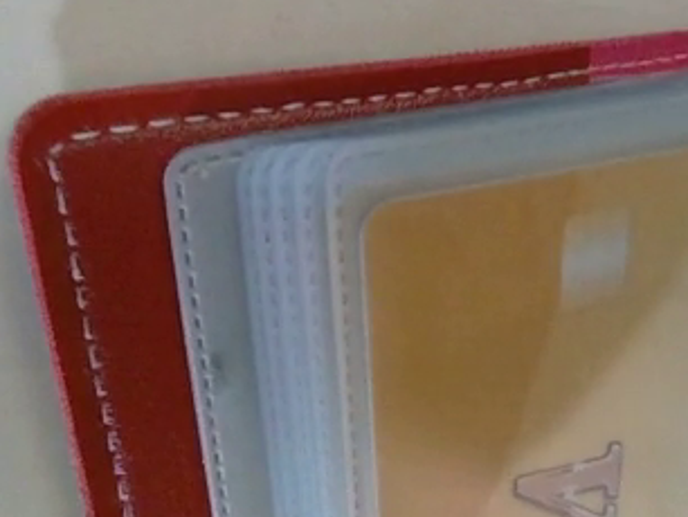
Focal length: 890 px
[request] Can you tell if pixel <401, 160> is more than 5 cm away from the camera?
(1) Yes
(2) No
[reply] 1
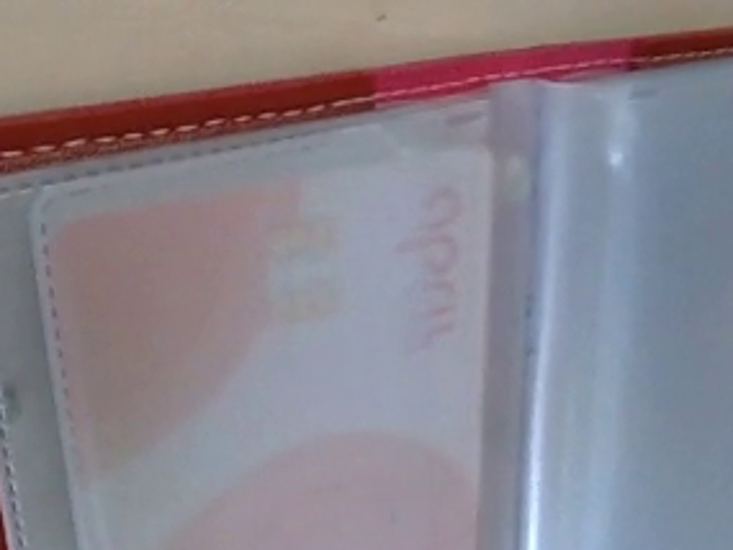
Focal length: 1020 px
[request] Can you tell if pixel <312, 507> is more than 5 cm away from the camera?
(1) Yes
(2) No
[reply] 1
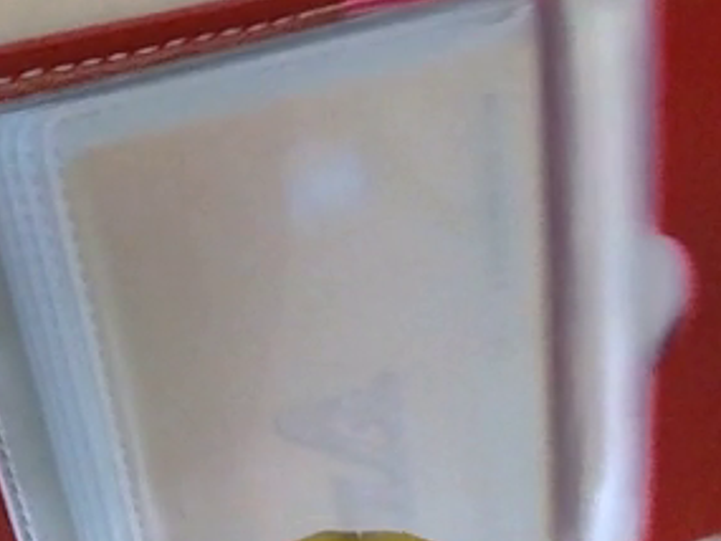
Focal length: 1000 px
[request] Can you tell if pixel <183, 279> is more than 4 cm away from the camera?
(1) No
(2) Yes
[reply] 2
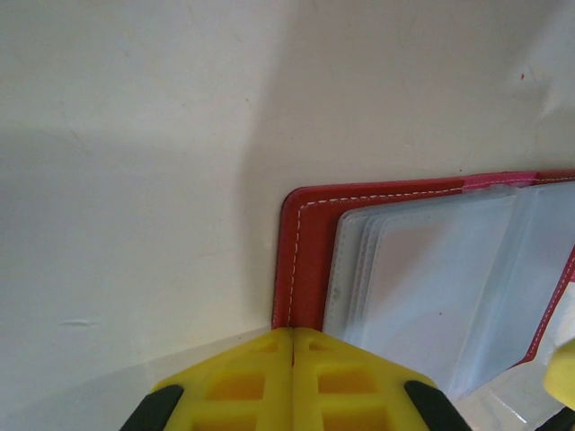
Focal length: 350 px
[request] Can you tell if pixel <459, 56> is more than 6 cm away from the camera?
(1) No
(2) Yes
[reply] 2
